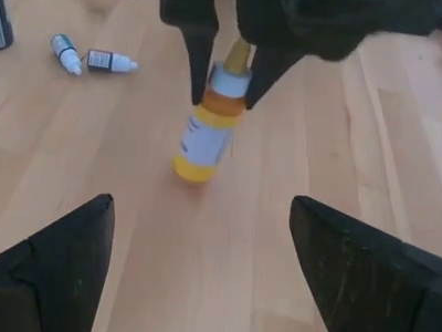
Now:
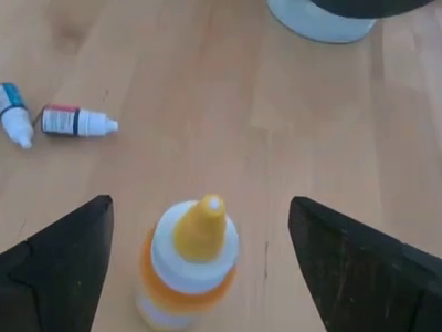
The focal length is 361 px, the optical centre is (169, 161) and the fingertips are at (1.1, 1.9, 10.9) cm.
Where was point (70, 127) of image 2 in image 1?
[106, 63]
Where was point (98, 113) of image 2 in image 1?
[125, 56]
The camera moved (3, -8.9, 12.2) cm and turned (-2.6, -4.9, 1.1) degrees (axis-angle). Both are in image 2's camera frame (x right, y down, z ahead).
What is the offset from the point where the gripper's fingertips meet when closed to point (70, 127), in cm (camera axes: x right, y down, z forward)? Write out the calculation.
In image 1: (106, 63)
Lens distortion: small
Corrected for the turn = (106, 63) rotated by (2.6, 4.9, -1.1) degrees = (135, 47)
Disparity in y = 47 − 127 = -80 px
Pixels from centre = 47 − 161 = -114 px
Depth = (focal length × move down − pixels from centre × move ahead) ÷ disparity = (361 × (-8.9) − (-114) × 12.2) ÷ (-80) = (-3212.9 − (-1390.8)) ÷ (-80) = -1822.1 ÷ (-80) = 22.8 cm
Right of the camera = (x − centre x) × depth ÷ focal length = (70 − 169) × 22.8 ÷ 361 = -6.3 cm
Down from the camera = (y − centre y) × depth ÷ focal length = (127 − 161) × 22.8 ÷ 361 = -2.1 cm
From the fingertips = (right, down, depth) − fingertips = (-6.3, -2.1, 22.8) − (1.1, 1.9, 10.9) = (-7.4, -4.0, 11.9) cm
Between the fingers? no
